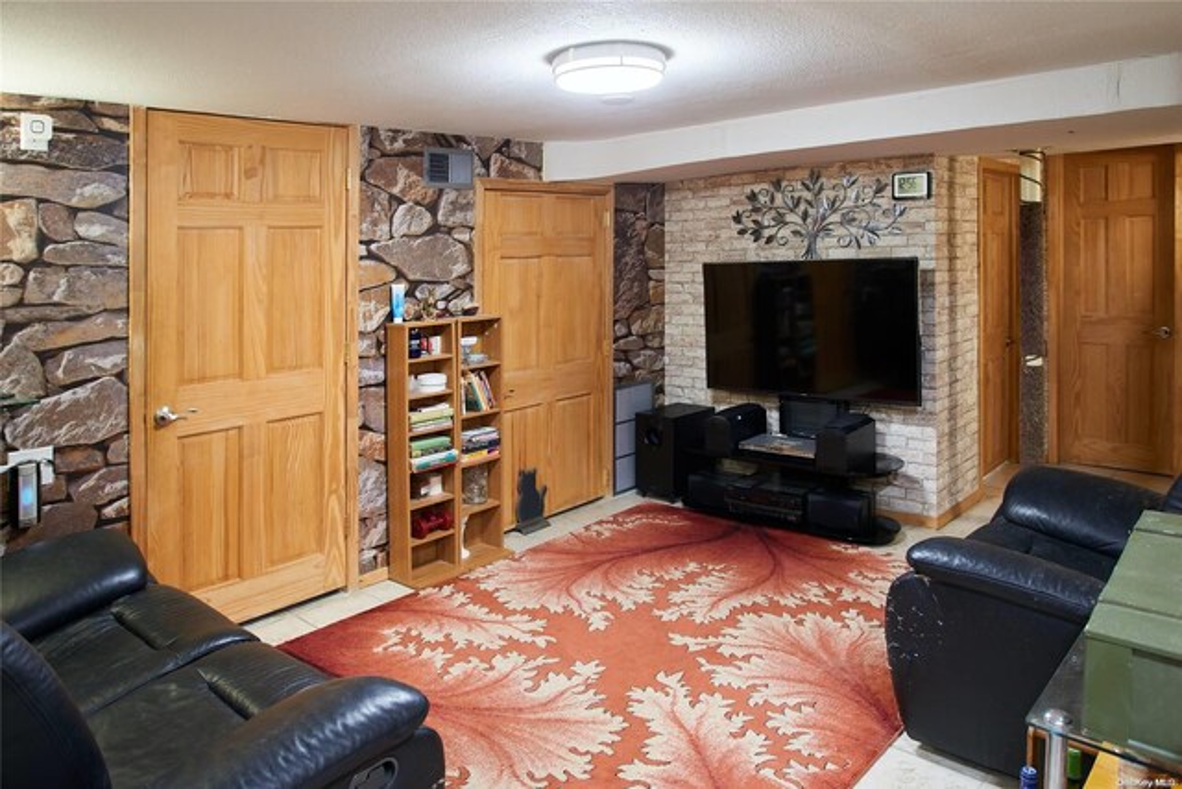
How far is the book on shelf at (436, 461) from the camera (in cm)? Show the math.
Edges: (411, 466), (458, 455)
Actual size ≈ 23.7 cm
Apparent size = √((458 − 411)² + (466 − 455)²) = 48 px
Focal length ≈ 870 px
Depth = focal length × actual size ÷ apparent size = 870 × 23.7 ÷ 48 = 429.6 cm
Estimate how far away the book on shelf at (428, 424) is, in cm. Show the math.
Edges: (409, 426), (452, 424)
Actual size ≈ 21.2 cm
Apparent size = √((452 − 409)² + (426 − 424)²) = 43 px
Depth = focal length × actual size ÷ apparent size = 870 × 21.2 ÷ 43 = 428.9 cm
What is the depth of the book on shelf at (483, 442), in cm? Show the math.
Edges: (461, 440), (500, 440)
Actual size ≈ 20.6 cm
Apparent size = 500 − 461 = 39 px
Depth = focal length × actual size ÷ apparent size = 870 × 20.6 ÷ 39 = 459.5 cm
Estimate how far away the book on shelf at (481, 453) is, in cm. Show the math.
Edges: (461, 458), (500, 451)
Actual size ≈ 20.8 cm
Apparent size = √((500 − 461)² + (458 − 451)²) = 40 px
Depth = focal length × actual size ÷ apparent size = 870 × 20.8 ÷ 40 = 452.4 cm
